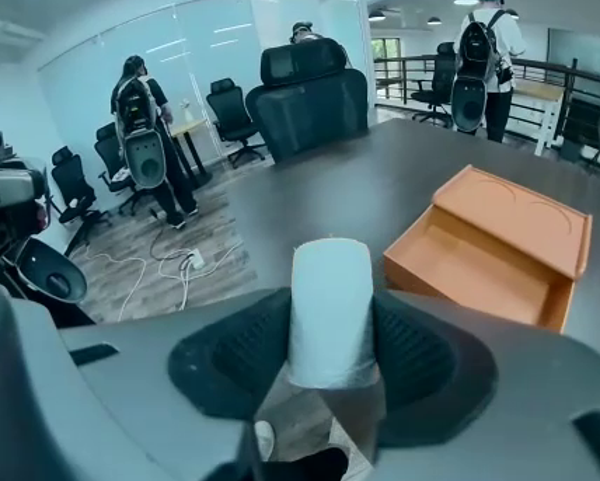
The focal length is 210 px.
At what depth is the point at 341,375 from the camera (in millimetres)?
112

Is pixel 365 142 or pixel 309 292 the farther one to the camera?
pixel 365 142

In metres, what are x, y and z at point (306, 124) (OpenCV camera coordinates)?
(0.017, -0.474, 0.784)

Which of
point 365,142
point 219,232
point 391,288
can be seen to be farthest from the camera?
point 219,232

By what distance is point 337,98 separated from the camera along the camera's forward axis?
746 millimetres

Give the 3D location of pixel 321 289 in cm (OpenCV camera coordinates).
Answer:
(1.0, 2.4, 10.6)

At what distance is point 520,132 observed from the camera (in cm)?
164.7

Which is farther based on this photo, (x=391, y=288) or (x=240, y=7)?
(x=240, y=7)

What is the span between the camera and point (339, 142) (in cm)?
73.9

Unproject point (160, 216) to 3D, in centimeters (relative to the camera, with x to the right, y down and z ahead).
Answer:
(-159.3, -20.9, 224.5)

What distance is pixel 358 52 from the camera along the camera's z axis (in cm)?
288.2

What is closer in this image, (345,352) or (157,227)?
(345,352)

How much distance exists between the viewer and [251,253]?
0.434 m

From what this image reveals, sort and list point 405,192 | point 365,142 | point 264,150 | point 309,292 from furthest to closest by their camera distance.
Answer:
point 264,150, point 365,142, point 405,192, point 309,292

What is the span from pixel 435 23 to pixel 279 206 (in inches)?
228.17

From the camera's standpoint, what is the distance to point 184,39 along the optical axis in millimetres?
1923

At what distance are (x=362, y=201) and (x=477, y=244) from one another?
257mm

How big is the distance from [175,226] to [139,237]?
49.3 cm

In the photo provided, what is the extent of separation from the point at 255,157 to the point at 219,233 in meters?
1.564

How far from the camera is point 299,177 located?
0.608 m

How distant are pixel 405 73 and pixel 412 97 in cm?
102.0

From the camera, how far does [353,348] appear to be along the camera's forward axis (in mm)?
111

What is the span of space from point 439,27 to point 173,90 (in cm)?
545.5
